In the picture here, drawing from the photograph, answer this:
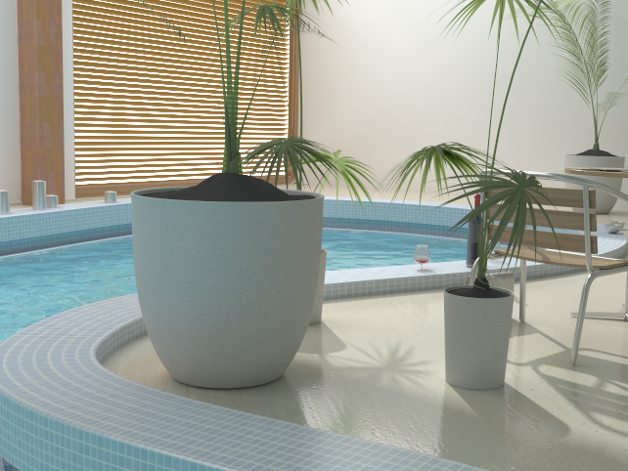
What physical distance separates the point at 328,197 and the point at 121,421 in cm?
755

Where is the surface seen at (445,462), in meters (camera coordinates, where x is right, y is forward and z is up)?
(0.32, 2.10, -0.56)

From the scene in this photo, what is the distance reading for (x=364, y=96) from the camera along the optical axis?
40.6 ft

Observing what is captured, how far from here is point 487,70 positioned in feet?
36.9

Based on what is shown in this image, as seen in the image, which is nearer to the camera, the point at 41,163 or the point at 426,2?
the point at 41,163

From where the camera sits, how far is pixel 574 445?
96.2 inches

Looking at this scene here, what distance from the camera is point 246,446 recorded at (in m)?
2.20

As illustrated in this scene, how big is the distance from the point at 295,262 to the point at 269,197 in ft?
0.76

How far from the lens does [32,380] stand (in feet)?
9.00

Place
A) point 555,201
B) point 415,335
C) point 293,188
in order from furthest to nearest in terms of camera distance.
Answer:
point 293,188
point 415,335
point 555,201

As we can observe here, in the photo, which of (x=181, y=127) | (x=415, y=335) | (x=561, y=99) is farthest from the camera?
(x=181, y=127)

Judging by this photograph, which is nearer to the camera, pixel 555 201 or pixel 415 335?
pixel 555 201

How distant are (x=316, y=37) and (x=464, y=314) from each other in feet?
33.9

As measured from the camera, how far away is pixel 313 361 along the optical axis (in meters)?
3.30

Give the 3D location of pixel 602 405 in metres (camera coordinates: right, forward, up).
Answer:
(0.95, 2.81, -0.56)

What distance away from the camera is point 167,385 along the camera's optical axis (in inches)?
117

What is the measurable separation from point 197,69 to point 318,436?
32.4 feet

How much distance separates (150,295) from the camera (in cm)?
288

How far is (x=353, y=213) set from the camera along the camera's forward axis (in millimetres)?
9643

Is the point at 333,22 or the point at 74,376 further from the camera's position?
the point at 333,22

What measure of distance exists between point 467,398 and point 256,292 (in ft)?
2.58

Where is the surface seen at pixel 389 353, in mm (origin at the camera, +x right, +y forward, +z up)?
(302, 3430, -468)

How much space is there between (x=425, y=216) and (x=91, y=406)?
7042 millimetres
